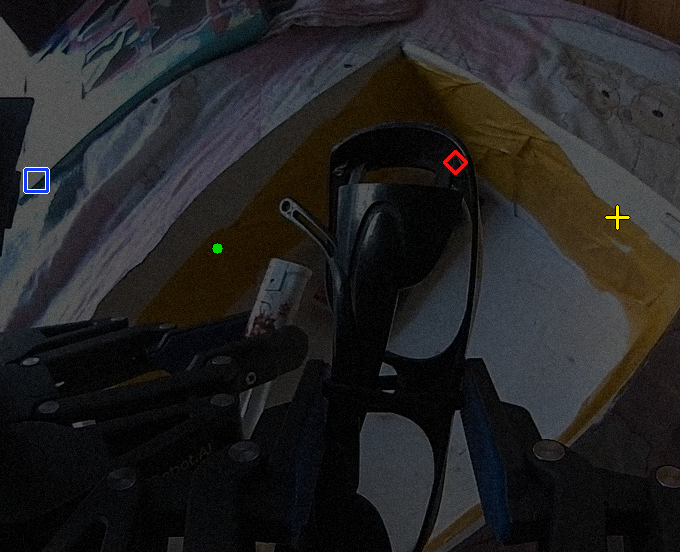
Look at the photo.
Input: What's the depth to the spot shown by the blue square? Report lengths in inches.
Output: 19.8 inches.
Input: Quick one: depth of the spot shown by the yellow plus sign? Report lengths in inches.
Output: 7.1 inches.
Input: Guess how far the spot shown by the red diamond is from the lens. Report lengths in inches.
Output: 4.1 inches.
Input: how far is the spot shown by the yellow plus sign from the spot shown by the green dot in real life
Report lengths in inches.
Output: 9.6 inches.
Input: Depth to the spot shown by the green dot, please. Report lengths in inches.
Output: 10.8 inches.
